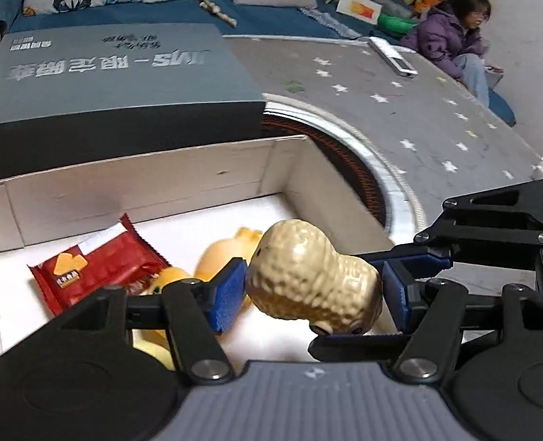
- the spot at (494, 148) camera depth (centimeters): 52.2
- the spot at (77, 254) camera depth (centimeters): 20.6
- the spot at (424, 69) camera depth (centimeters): 68.9
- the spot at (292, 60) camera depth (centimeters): 52.6
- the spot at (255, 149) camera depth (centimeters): 27.0
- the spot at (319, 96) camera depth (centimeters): 46.6
